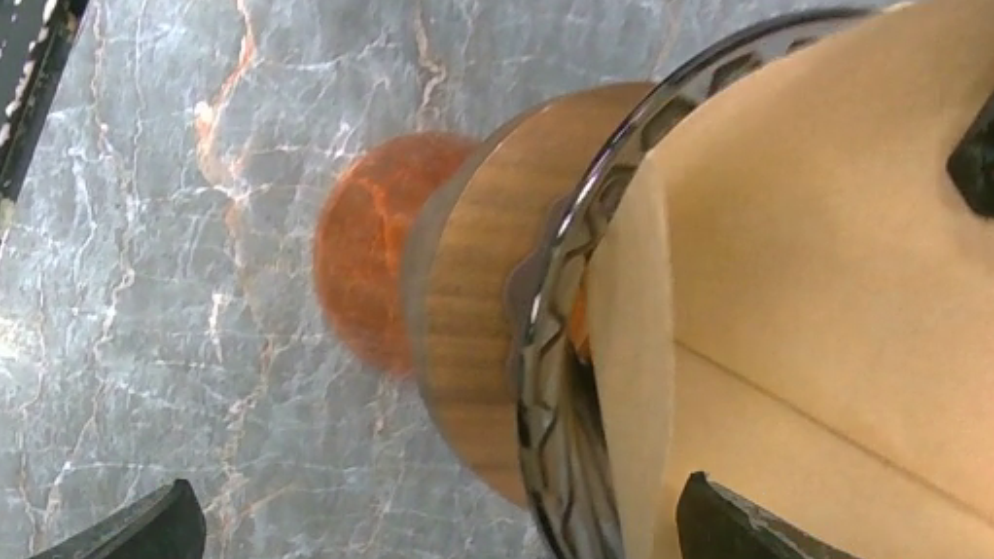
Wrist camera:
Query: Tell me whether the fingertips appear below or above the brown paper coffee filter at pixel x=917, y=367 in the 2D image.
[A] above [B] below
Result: [B]
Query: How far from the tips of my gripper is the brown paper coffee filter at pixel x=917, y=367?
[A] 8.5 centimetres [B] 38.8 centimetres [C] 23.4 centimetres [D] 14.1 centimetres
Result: [A]
